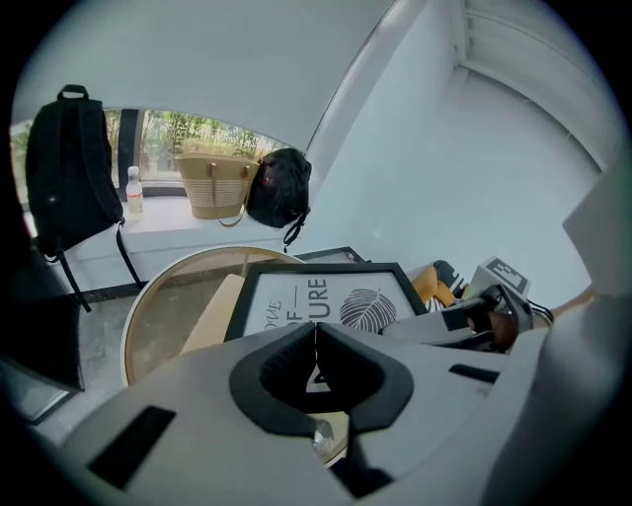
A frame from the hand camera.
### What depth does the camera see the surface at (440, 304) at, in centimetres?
107.9 cm

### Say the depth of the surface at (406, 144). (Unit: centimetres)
105.5 cm

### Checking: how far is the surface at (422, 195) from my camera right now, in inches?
51.1 in

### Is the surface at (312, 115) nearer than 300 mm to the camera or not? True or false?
false

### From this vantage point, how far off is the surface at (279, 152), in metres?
0.641 m

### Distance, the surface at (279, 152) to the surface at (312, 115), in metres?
0.356 m

